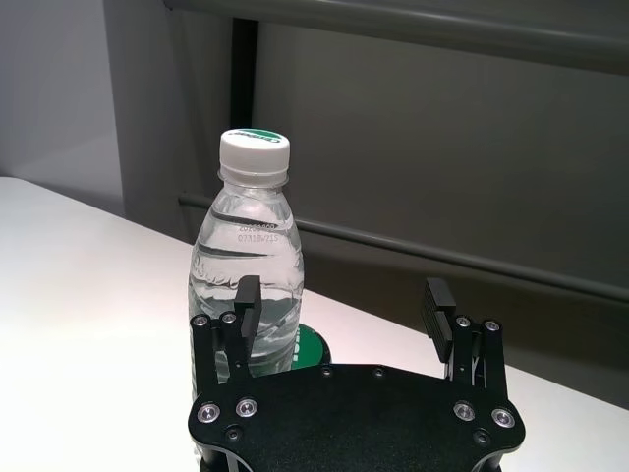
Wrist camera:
Estimate how far the bottle located at (x=248, y=266) lies from the spot at pixel (x=54, y=227) in the physical scene.
A) 35.7 inches
B) 17.6 inches
C) 147.7 inches
D) 72.7 inches
Answer:
B
Which is closer: the spot at pixel (x=385, y=314), the spot at pixel (x=291, y=445)?
A) the spot at pixel (x=385, y=314)
B) the spot at pixel (x=291, y=445)
Answer:
B
Does the bottle located at (x=248, y=266) lie farther from the camera than the spot at pixel (x=54, y=227)?
A) Yes
B) No
Answer:
B
